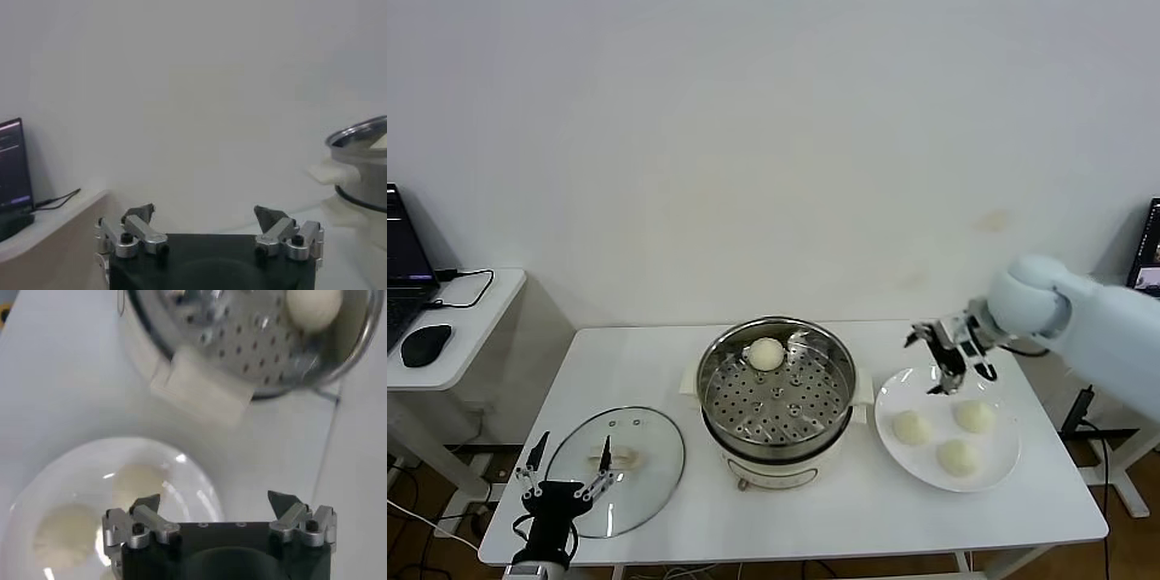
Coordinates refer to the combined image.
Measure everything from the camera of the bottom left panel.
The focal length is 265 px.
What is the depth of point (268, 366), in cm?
32.7
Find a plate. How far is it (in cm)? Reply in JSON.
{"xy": [187, 478], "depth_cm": 42.1}
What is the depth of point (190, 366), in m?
0.233
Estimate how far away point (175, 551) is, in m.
0.142
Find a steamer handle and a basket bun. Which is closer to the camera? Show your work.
Steamer handle: pixel (202, 389), depth ≈ 24.0 cm
Basket bun: pixel (314, 303), depth ≈ 31.2 cm
Compare the depths: 24.0 < 31.2
Closer to the camera: steamer handle
